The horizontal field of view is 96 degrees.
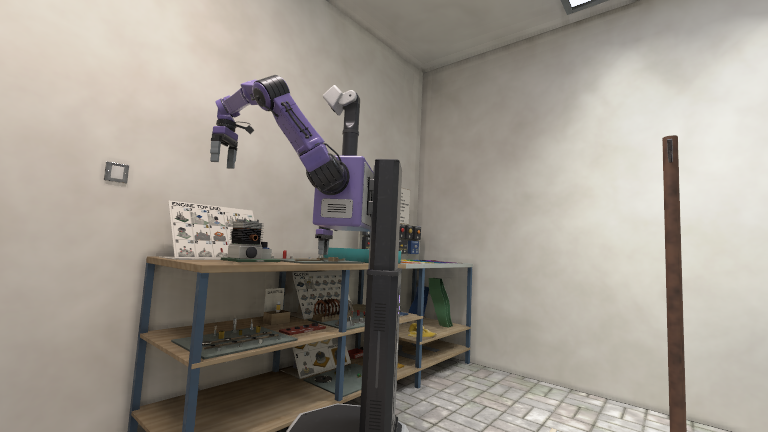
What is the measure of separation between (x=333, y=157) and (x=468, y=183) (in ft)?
7.254

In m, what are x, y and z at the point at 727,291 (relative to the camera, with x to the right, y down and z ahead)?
(1.959, 0.431, 1.999)

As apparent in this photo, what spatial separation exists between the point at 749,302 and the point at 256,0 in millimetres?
3331

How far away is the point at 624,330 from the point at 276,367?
2236 millimetres

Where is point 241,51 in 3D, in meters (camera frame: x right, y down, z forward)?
(-0.836, -0.965, 2.055)

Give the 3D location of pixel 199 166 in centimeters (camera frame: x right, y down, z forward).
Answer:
(-97.9, -26.3, 185.9)

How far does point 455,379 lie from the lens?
2.519m

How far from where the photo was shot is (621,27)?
2471 millimetres

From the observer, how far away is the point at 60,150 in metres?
1.438

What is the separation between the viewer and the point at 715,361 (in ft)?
6.564

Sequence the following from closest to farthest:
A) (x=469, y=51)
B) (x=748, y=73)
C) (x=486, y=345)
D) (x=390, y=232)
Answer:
1. (x=390, y=232)
2. (x=748, y=73)
3. (x=486, y=345)
4. (x=469, y=51)

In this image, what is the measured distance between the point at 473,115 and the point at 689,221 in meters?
1.734

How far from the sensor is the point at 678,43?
7.403 feet

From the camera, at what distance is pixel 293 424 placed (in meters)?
1.293

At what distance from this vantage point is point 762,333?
189.7 cm

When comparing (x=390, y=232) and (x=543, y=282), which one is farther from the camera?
(x=543, y=282)

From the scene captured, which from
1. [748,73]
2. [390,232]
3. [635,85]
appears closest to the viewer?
[390,232]

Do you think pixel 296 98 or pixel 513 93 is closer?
pixel 296 98

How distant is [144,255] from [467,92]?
2.778 meters

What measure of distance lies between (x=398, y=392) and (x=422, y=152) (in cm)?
215.4

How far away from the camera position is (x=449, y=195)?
3214mm

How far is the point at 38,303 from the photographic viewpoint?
1.379m

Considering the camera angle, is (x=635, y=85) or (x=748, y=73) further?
(x=635, y=85)
